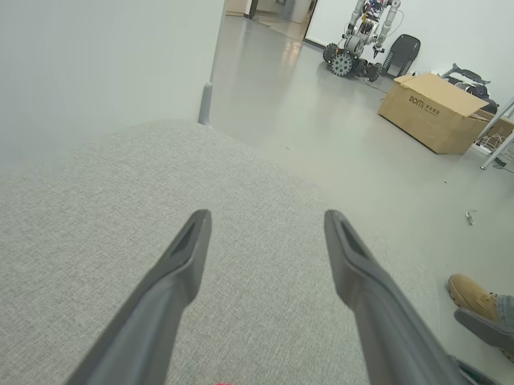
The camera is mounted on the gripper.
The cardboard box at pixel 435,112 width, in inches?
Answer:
About 17.1 inches.
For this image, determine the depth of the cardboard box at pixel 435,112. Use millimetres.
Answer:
About 1842 millimetres.
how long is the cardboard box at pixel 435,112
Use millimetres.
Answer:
About 666 millimetres.
